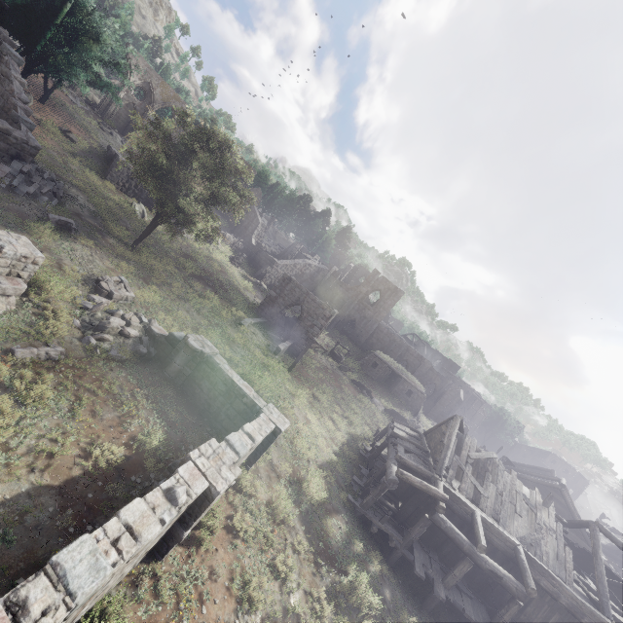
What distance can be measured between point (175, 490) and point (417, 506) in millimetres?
14720

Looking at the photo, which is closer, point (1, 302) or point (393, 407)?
point (1, 302)

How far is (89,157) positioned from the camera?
28.3m

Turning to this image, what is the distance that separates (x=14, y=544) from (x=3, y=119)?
21.7 metres

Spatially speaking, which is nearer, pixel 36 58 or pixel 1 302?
pixel 1 302

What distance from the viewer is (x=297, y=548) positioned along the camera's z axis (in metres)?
11.5

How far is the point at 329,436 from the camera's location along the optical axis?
839 inches

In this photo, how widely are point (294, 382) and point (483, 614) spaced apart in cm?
1562

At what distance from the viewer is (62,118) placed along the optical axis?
30.0 m

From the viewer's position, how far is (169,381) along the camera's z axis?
44.6 ft

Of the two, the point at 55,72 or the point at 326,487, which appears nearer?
the point at 326,487

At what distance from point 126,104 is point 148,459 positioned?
52.7 m

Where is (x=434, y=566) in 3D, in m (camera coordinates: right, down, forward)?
(5.94, 12.28, 15.03)

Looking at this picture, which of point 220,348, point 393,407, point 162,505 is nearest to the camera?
point 162,505

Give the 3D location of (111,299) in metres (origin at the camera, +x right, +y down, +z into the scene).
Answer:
(-9.49, -0.58, 14.77)

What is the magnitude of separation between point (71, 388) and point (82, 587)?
7079 mm

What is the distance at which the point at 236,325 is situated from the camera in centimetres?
2280

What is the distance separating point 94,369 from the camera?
1112cm

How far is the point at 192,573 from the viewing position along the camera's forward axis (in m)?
8.27

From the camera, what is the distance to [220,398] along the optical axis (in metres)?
13.6

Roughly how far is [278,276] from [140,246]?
74.8ft

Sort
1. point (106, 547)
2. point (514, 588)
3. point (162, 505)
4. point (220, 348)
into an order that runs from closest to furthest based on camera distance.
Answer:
point (106, 547), point (162, 505), point (514, 588), point (220, 348)

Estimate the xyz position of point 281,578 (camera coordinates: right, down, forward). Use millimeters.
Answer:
(-970, 8732, 10180)
